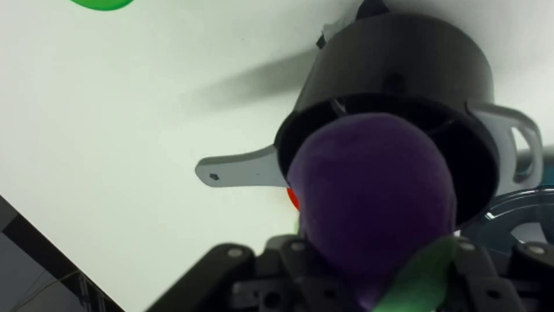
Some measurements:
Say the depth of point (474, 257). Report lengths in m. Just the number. 0.122
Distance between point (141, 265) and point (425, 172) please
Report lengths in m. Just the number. 0.526
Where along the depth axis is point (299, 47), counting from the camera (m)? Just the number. 0.294
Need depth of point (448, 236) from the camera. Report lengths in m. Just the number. 0.127
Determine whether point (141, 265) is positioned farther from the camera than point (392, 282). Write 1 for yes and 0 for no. 1
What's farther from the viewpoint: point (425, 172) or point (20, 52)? point (20, 52)
